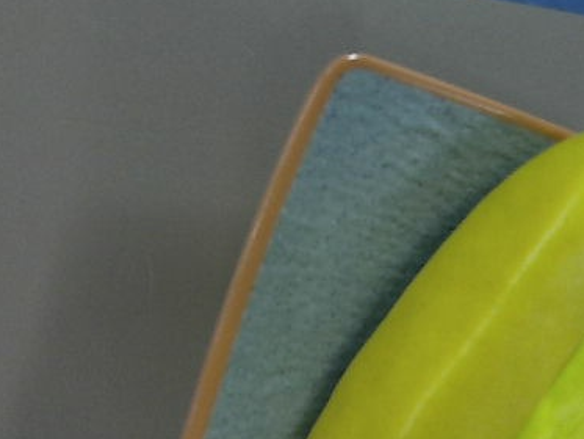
Along the camera's viewing axis, the surface at column 550, row 394 is 0.182 m out.
Along the camera's viewing axis, the surface at column 115, row 350 is 0.215 m out.
Along the camera's viewing axis, the surface at column 190, row 87 is 0.214 m out.
Along the camera's viewing axis, the surface at column 531, row 245 is 0.165 m out.
